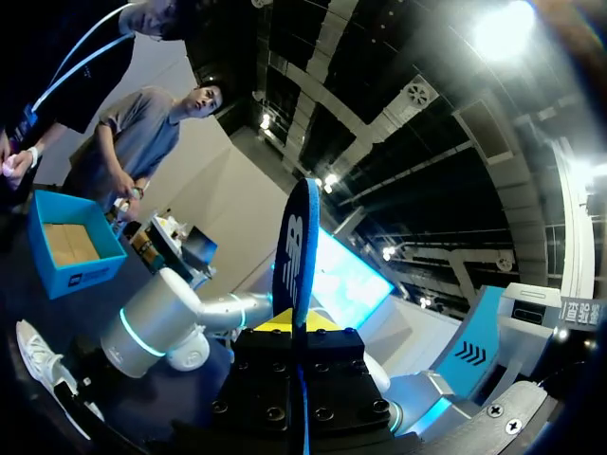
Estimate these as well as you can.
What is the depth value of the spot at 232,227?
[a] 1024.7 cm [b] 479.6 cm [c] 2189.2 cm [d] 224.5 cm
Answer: [d]
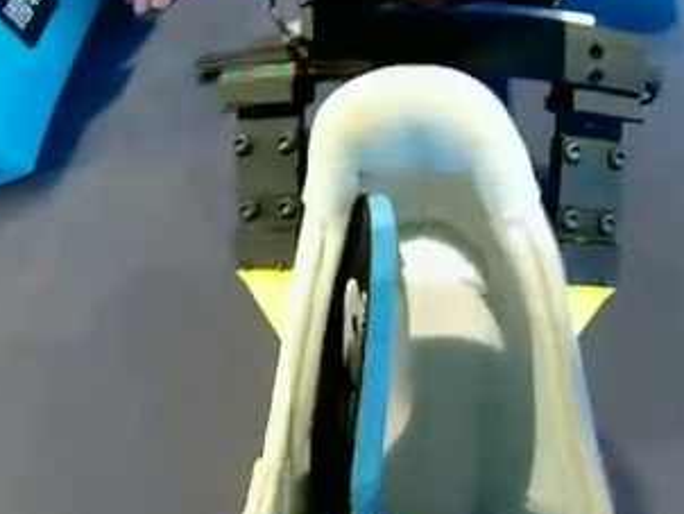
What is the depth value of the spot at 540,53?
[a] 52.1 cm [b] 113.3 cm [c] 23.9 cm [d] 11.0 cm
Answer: [d]
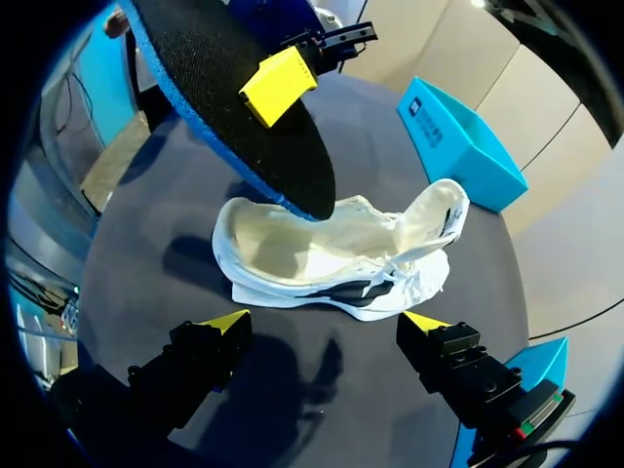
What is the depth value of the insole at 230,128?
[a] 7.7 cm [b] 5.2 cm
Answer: [b]
